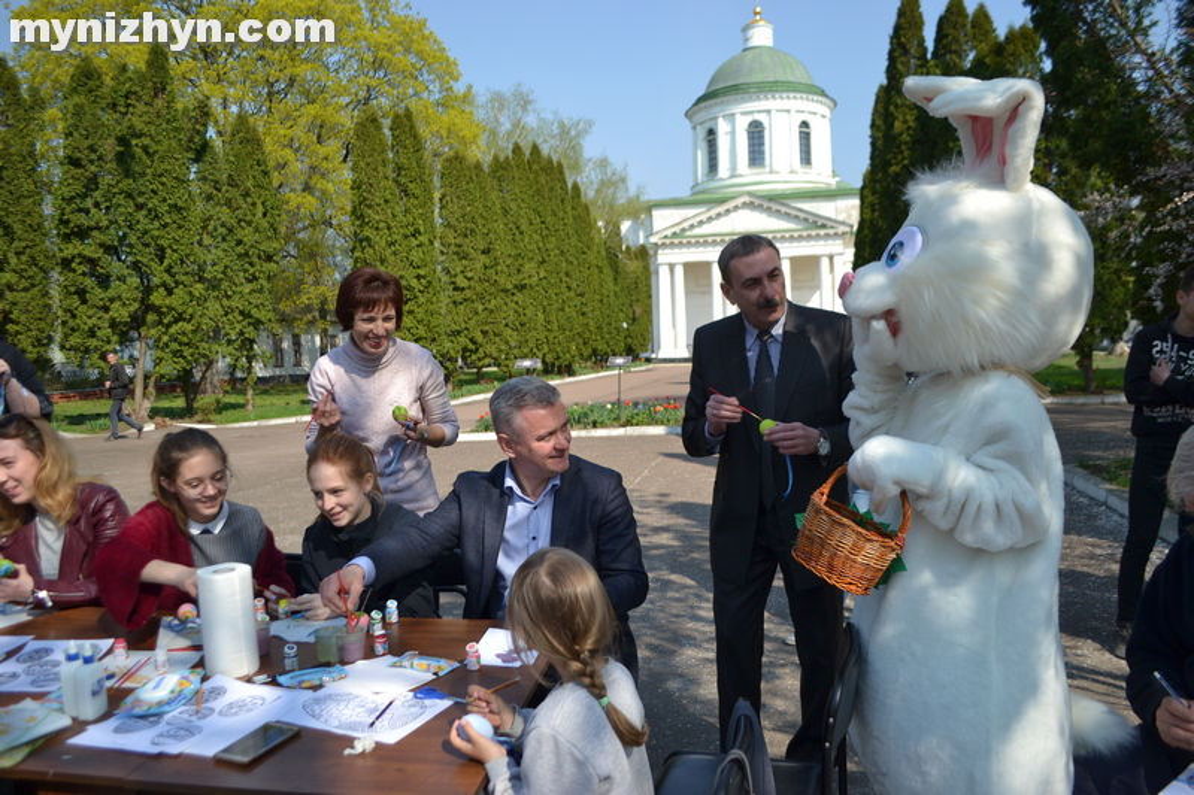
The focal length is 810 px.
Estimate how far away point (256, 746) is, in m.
2.020
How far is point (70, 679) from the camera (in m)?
2.209
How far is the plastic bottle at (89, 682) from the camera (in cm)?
221.3
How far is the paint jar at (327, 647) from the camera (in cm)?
255.7
